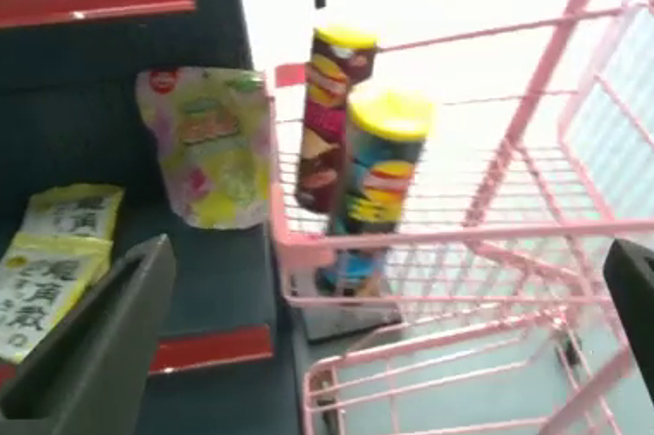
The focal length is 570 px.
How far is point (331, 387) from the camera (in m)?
1.065
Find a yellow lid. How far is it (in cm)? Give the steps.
Location: (389, 112)
Edge pixels: (347, 104), (431, 122)
Size in pixels = √((431 - 347)² + (122 - 104)²) = 86 px
Actual size ≈ 6.3 cm
Depth = focal length × actual size / size in pixels = 570 × 6.3 / 86 = 41.8 cm
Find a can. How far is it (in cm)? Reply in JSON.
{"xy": [343, 45], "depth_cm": 49.9}
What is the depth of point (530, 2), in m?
2.481
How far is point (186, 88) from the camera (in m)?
0.694
